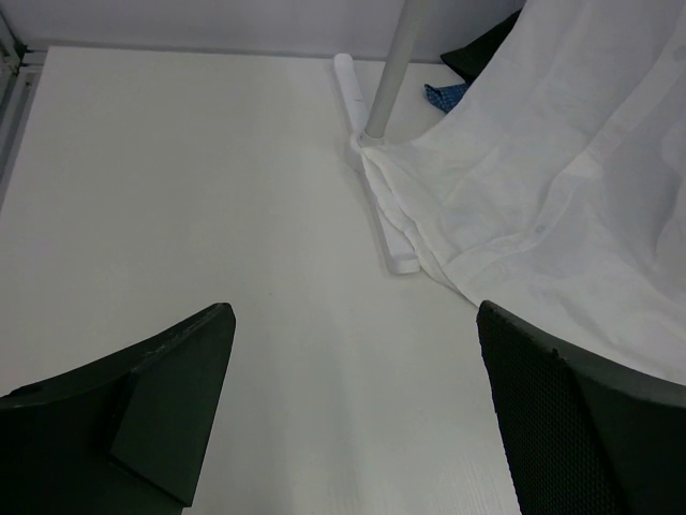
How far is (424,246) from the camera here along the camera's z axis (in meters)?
0.49

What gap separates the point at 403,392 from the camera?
1.318 feet

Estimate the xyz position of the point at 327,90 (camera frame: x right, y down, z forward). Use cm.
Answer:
(-3.1, -24.6, 61.3)

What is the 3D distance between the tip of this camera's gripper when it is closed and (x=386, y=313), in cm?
29.8

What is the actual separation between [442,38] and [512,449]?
2.371 ft

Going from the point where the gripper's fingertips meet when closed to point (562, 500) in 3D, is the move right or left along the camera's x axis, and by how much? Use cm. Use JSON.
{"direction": "right", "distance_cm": 4.4}

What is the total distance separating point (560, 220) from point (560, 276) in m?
0.08

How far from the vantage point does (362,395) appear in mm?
394

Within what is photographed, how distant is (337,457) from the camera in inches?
14.28

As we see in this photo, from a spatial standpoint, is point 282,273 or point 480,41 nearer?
point 282,273

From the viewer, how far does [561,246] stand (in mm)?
483

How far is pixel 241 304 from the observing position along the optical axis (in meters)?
0.42

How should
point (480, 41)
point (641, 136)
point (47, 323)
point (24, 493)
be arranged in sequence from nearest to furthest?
point (24, 493)
point (47, 323)
point (641, 136)
point (480, 41)

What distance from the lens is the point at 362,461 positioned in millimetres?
365

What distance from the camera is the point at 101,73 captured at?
21.99 inches

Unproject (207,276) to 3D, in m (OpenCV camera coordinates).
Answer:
(-0.145, 0.019, 0.431)

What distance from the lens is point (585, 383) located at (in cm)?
7.8

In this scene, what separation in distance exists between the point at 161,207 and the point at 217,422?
0.24 m

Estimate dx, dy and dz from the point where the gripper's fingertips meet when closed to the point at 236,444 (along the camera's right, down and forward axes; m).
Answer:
(-0.097, 0.140, 0.207)

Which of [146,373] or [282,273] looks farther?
[282,273]

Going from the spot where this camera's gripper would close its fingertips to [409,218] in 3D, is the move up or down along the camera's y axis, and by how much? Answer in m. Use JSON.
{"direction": "up", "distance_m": 0.067}

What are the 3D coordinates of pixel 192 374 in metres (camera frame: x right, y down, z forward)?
(-0.043, 0.032, 0.114)

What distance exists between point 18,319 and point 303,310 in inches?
10.30

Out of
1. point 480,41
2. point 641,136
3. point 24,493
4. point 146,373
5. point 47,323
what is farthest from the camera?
point 480,41

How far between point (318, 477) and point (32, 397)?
1.082 ft

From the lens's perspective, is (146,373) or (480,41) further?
(480,41)

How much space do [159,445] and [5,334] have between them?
383 millimetres
